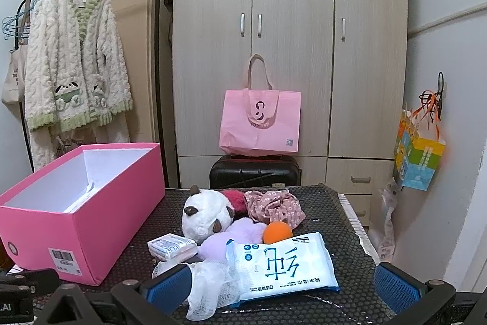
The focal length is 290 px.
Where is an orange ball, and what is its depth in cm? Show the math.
Position in the image: (277, 230)
Edges: (263, 235), (289, 227)
Size in pixels = √((289 - 263)² + (235 - 227)²) = 27 px
Physical size ≈ 3.8 cm
Distance = focal length × physical size / size in pixels = 290 × 3.8 / 27 = 40.8 cm
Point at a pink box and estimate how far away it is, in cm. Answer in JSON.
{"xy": [71, 217], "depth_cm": 25.2}
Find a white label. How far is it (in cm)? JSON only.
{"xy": [65, 261], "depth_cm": 27.9}
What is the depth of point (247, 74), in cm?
109.9
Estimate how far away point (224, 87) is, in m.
1.127
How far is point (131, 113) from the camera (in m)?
1.257
